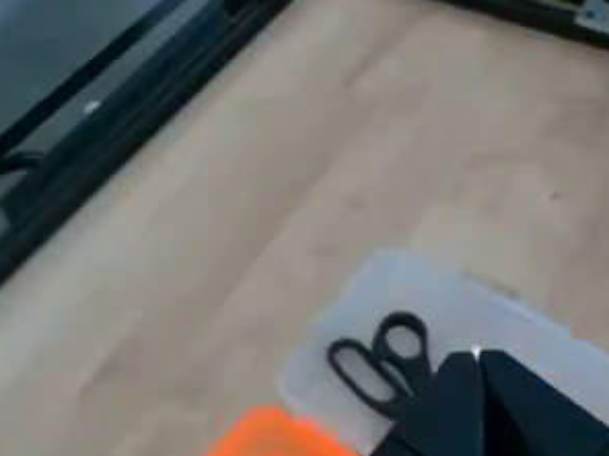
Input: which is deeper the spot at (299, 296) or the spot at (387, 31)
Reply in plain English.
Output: The spot at (387, 31) is further away.
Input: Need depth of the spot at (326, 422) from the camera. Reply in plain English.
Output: 0.42 m or so.
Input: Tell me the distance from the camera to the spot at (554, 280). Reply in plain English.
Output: 0.46 m.
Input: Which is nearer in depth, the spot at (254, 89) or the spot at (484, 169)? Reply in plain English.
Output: The spot at (484, 169) sits closer.
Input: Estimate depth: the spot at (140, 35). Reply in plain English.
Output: Estimated at 2.11 m.
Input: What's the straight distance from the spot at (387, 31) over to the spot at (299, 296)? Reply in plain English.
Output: About 0.31 m.
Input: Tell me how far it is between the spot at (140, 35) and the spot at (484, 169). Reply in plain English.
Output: 1.77 m
